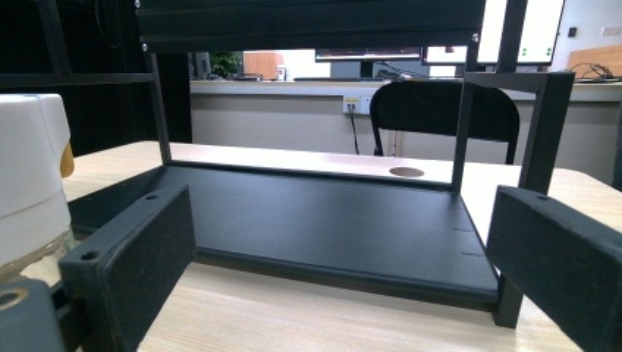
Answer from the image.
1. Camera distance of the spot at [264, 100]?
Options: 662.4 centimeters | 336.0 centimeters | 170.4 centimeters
170.4 centimeters
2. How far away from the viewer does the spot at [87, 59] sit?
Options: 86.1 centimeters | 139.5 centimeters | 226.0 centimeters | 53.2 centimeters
139.5 centimeters
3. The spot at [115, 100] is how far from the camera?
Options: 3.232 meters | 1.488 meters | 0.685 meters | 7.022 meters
1.488 meters
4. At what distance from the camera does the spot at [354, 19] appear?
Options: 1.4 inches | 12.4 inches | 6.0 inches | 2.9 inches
12.4 inches
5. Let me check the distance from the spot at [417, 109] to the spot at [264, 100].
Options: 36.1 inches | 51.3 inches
36.1 inches
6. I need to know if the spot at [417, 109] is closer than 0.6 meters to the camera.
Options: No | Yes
No
